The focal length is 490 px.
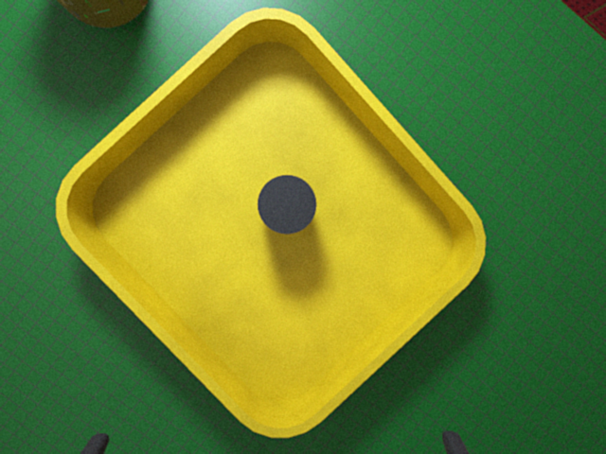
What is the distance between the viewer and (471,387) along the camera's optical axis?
41.6 cm

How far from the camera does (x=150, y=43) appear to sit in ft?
1.274

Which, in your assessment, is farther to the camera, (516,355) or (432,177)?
(516,355)

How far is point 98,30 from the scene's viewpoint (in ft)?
1.265

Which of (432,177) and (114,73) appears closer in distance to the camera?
(432,177)

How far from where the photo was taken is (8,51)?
0.382m

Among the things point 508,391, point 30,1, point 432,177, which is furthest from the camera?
point 508,391

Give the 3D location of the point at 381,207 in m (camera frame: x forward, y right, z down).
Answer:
(0.402, 0.064, -0.016)

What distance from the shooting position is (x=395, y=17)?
398 millimetres

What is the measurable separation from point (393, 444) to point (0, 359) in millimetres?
330

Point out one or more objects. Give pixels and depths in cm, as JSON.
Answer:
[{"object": "bin", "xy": [247, 277], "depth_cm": 39.8}, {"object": "cylinder", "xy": [287, 204], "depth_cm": 34.0}]

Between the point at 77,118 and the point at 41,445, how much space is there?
0.266 metres

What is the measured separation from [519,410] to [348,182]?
0.808 feet

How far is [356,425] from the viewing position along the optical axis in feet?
1.351

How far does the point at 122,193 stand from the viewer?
389 mm

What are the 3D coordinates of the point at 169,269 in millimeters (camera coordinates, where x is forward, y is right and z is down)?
(394, -108, 34)

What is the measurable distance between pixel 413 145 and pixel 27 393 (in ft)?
1.188

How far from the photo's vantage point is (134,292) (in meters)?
0.355
